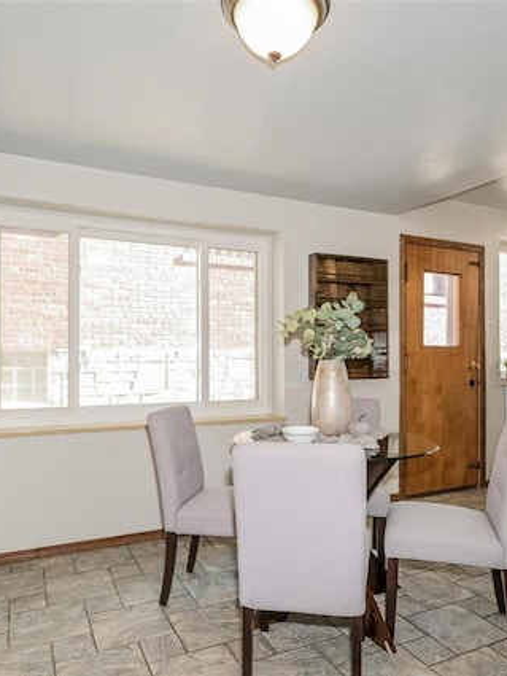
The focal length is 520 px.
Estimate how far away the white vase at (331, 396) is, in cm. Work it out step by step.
Edge pixels: (331, 358), (331, 436)
Real size ≈ 34.7 cm
Apparent size = 436 − 358 = 78 px
Depth = focal length × real size ÷ apparent size = 520 × 34.7 ÷ 78 = 231.3 cm
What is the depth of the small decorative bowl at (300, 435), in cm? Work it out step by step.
Edge pixels: (281, 433), (318, 434)
Real size ≈ 15.4 cm
Apparent size = √((318 − 281)² + (434 − 433)²) = 37 px
Depth = focal length × real size ÷ apparent size = 520 × 15.4 ÷ 37 = 216.4 cm
